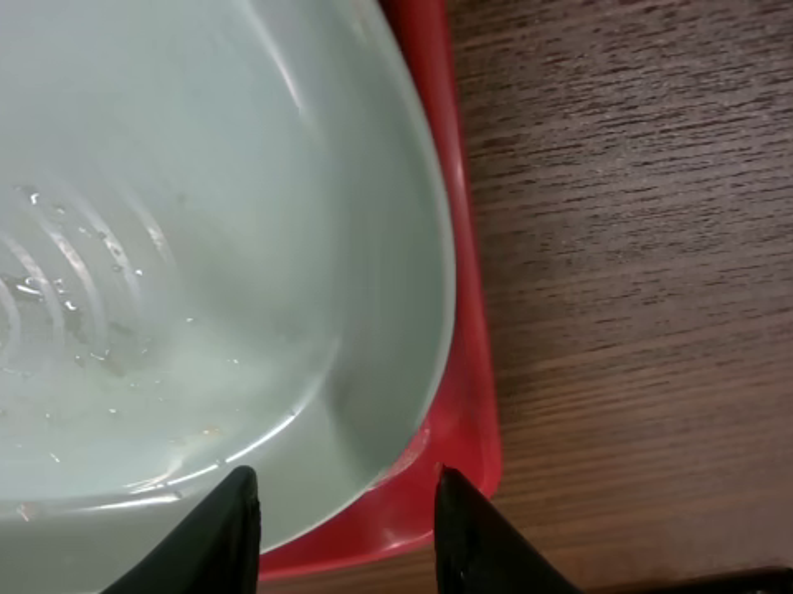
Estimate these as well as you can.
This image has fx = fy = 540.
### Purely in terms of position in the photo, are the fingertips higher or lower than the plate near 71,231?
lower

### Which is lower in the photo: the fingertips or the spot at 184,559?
the spot at 184,559

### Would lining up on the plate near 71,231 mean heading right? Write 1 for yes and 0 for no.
0

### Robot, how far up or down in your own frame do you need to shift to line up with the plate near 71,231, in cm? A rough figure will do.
4 centimetres up

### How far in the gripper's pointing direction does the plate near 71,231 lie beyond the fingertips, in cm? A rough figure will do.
1 centimetre

